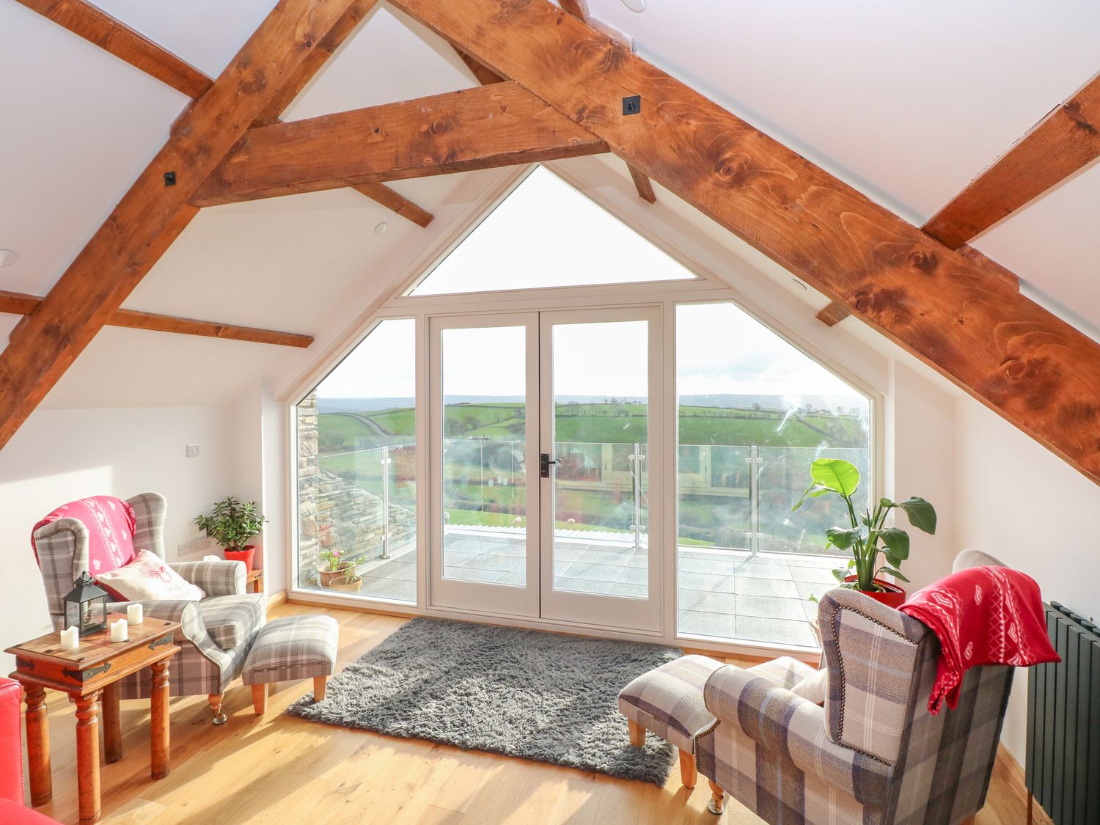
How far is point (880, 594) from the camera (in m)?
2.73
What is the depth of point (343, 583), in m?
4.46
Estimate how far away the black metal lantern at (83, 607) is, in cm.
229.1
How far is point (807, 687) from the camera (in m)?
1.93
